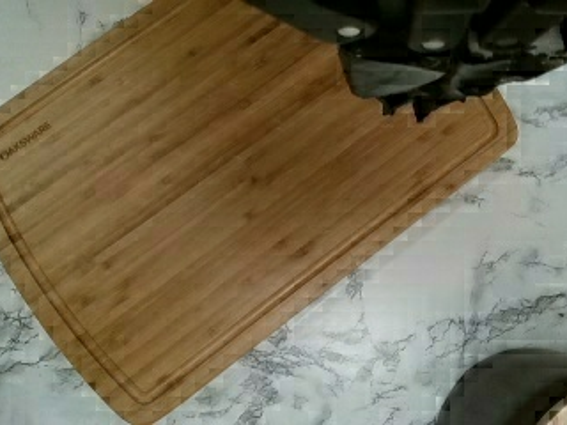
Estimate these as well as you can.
Judging by eye, the spot at (155, 144) is 46.6 cm from the camera.
The spot at (396, 162) appears at a camera distance of 45.1 cm.
Along the camera's viewing axis, the spot at (22, 192) is 46.6 cm out.
The depth of the spot at (128, 156) is 46.5 cm.
